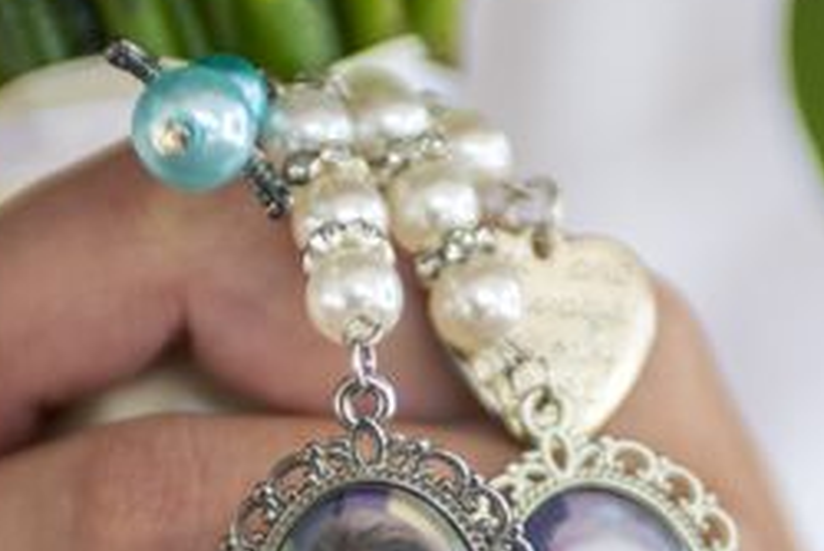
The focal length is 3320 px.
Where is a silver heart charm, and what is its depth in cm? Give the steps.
Pixel: (568, 338)
Edges: (509, 427), (627, 249)
Size in pixels = sqrt((627 - 509)^2 + (427 - 249)^2) = 214 px
True size ≈ 1.7 cm
Distance from the camera = focal length * true size / size in pixels = 3320 * 1.7 / 214 = 26.4 cm
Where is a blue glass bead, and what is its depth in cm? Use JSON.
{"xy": [192, 130], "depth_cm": 25.3}
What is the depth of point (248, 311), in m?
0.27
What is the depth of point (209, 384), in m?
0.28
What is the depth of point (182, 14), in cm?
27.8
